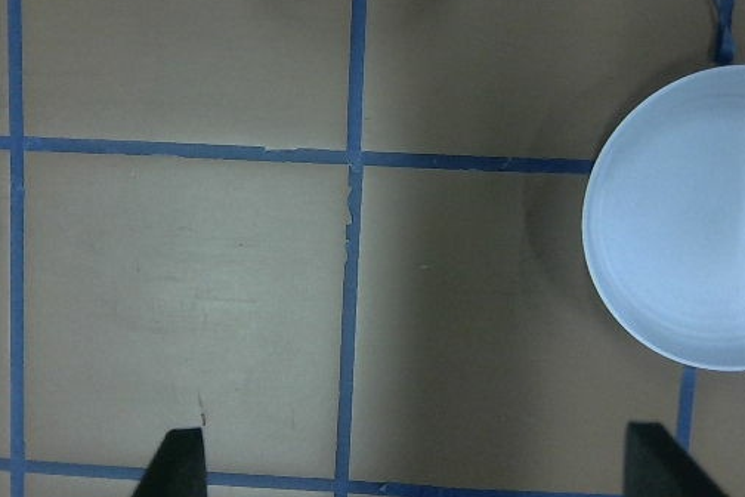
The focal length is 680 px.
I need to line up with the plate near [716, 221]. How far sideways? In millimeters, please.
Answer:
right by 233
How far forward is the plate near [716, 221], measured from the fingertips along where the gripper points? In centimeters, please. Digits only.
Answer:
31.0
